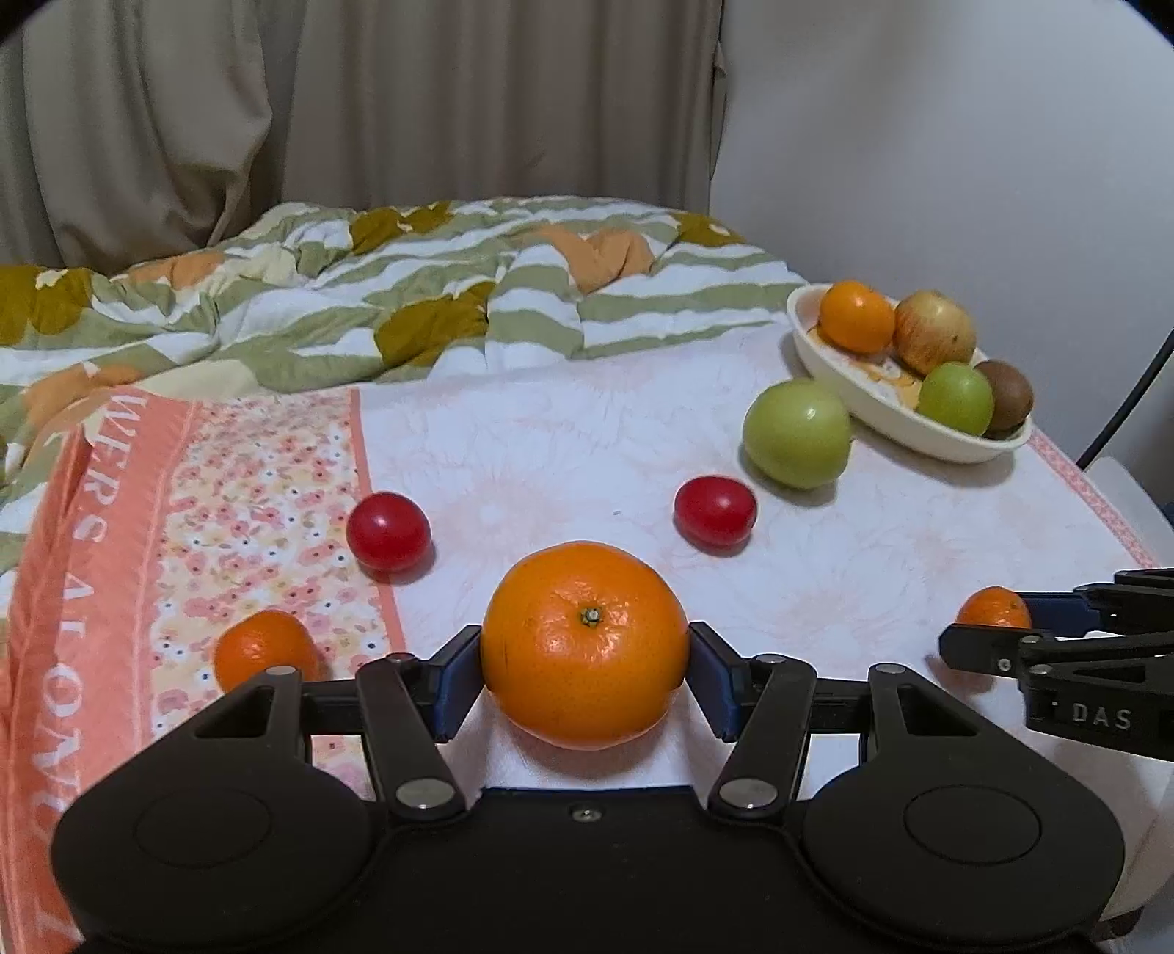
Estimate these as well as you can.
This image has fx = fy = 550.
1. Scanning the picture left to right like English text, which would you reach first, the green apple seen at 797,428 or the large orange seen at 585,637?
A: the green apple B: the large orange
B: the large orange
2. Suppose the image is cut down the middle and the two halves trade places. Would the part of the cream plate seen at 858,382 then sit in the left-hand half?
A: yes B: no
A: yes
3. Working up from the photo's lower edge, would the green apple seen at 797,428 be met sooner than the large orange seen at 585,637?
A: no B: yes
A: no
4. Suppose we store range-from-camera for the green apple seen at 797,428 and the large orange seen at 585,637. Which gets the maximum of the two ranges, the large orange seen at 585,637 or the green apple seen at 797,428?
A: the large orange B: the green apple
B: the green apple
